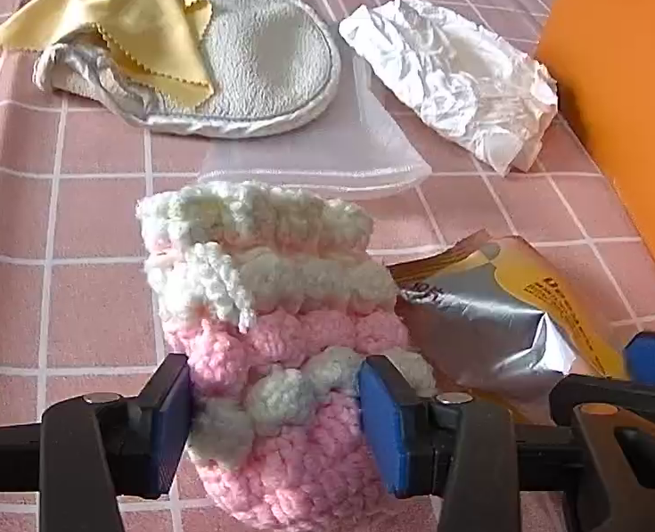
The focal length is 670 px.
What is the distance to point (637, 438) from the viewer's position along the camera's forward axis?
90 millimetres

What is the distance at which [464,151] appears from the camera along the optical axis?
0.319 meters

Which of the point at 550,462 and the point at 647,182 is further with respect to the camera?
the point at 647,182

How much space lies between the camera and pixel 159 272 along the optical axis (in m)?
0.149

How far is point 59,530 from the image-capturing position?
67mm

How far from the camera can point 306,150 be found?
295 millimetres

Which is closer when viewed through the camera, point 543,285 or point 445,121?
point 543,285

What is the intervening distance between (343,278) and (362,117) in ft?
0.562

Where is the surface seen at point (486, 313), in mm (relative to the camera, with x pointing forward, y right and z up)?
(195, 48, -14)

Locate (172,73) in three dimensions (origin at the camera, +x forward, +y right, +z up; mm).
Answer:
(295, -72, 89)

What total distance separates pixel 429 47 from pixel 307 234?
194mm

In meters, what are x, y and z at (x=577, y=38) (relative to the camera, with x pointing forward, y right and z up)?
(0.345, 0.144, 0.127)

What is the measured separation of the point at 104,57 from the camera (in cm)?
27.9

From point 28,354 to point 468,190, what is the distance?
0.655ft

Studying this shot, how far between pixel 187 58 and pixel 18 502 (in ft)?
0.704

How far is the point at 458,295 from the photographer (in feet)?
0.658

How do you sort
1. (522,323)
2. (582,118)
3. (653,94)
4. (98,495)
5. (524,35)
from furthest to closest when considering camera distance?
(524,35), (582,118), (653,94), (522,323), (98,495)

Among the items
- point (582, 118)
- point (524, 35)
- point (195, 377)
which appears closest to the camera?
point (195, 377)

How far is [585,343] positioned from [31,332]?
0.580 feet

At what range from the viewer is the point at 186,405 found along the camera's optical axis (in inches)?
5.22

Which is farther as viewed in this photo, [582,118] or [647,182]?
[582,118]

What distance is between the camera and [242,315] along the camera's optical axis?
0.476 ft
